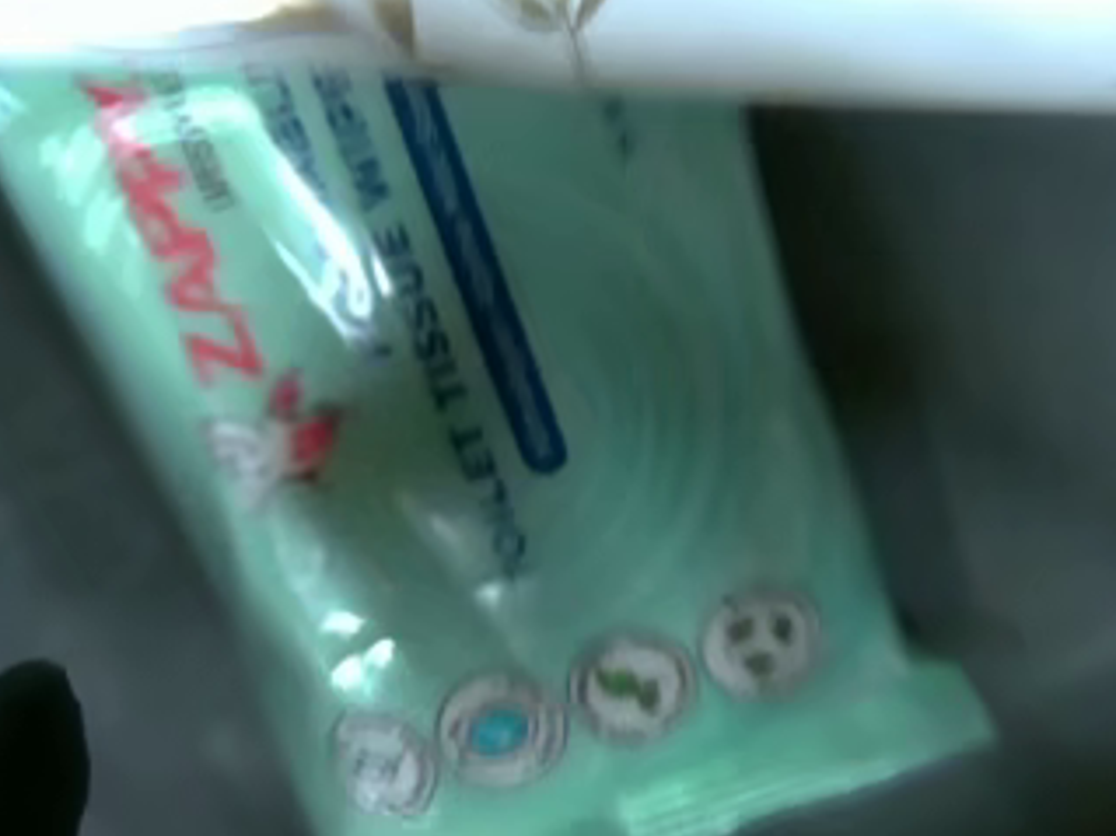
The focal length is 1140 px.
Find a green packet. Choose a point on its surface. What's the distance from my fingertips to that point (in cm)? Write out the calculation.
Where the fingertips would meet: pixel (620, 733), depth ≈ 9.5 cm
Green packet: pixel (421, 288), depth ≈ 11.8 cm
Forward = object depth - fingertip depth = 11.8 - 9.5 = 2.3 cm
Right of the fingertips ≈ -2.1 cm
Down from the fingertips ≈ -3.8 cm
Straight-line distance = sqrt(forward^2 + right^2 + down^2) = sqrt(2.3^2 + (-2.1)^2 + (-3.8)^2) = 4.9 cm
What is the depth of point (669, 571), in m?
0.131
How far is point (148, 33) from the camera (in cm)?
10.0
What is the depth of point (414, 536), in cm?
12.6
